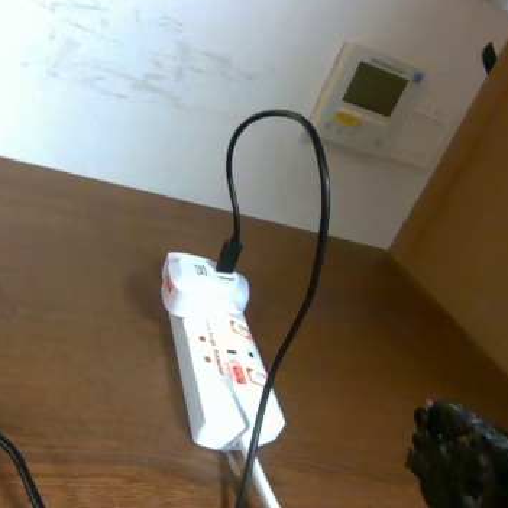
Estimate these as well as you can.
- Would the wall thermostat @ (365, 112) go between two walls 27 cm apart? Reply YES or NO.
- YES
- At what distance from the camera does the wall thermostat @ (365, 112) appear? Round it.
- 0.65 m, roughly.
